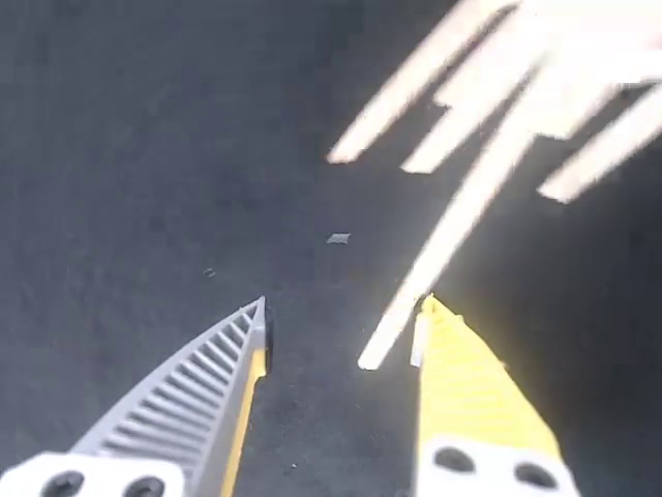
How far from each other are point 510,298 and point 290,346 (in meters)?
0.09

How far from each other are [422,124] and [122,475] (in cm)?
13.9

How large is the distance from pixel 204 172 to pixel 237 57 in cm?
4.2

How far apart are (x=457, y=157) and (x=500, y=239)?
3.6 cm

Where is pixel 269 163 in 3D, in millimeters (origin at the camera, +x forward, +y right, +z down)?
(172, -18, -29)

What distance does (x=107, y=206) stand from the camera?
0.18 metres

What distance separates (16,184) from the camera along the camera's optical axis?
178 mm

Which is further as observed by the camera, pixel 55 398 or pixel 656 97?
pixel 55 398

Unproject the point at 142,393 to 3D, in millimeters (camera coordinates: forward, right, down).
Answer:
(91, -34, 29)

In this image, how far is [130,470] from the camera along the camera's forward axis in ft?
0.23

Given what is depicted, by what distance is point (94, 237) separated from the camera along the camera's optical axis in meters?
0.18

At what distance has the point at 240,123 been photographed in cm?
16.8

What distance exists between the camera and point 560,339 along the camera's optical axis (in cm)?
18.5

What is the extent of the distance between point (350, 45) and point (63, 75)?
0.10m

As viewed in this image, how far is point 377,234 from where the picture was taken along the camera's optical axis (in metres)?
0.18

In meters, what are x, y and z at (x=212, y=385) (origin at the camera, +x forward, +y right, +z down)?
(0.095, -0.021, 0.029)

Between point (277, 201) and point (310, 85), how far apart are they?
4.3 centimetres

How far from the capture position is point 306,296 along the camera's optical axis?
18.7 centimetres

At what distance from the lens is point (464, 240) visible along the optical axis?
0.18 m
